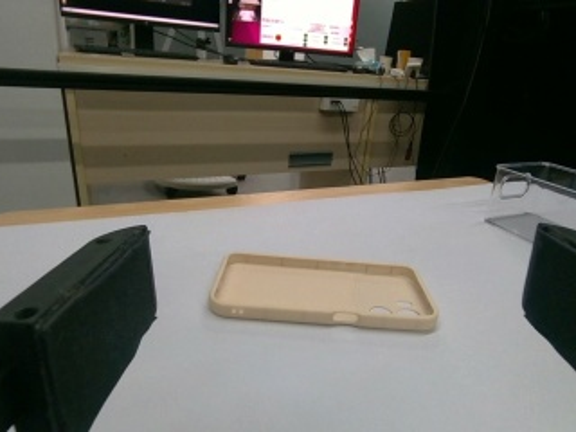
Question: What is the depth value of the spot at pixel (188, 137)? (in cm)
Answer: About 146.2 cm from the camera.

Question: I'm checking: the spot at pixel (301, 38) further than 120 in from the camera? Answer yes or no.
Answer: no

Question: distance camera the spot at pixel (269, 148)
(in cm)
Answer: Approximately 161.1 cm.

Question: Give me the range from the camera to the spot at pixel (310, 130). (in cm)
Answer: Roughly 165.0 cm.

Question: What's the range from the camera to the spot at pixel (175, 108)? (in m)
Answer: Approximately 1.402 m.

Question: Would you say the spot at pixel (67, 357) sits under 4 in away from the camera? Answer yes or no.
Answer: yes

